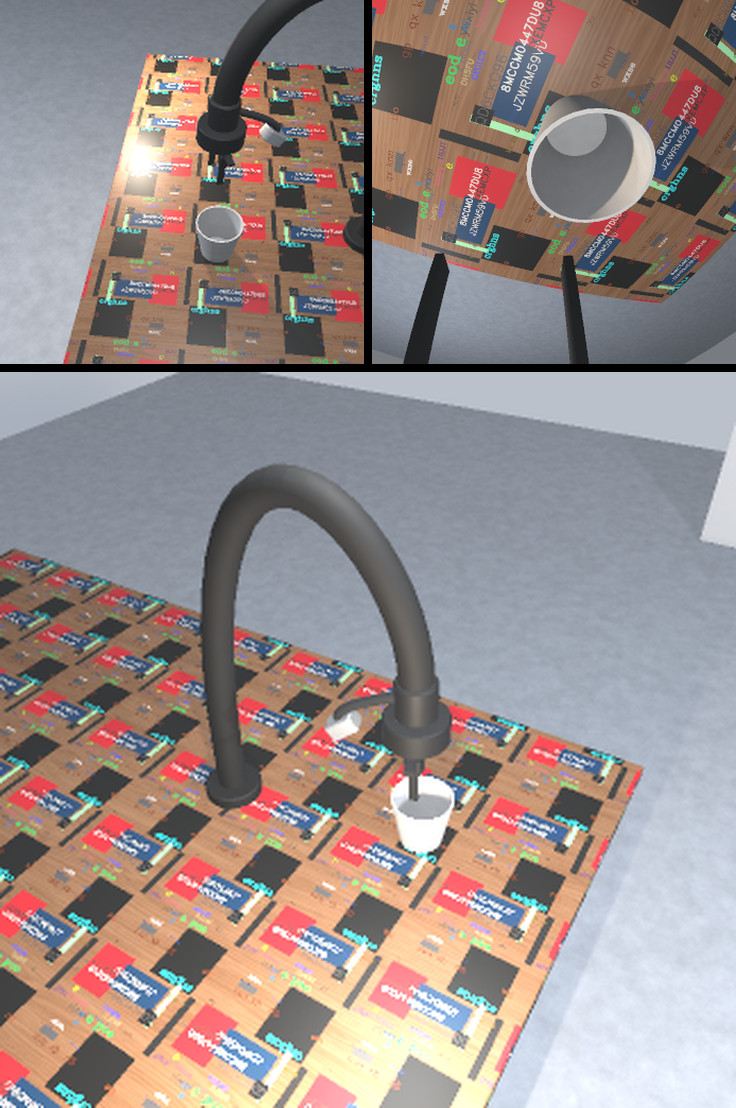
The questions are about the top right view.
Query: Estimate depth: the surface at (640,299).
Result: Around 17.1 inches.
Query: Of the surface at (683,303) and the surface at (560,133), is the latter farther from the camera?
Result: no
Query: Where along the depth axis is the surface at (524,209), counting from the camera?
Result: About 11.7 inches.
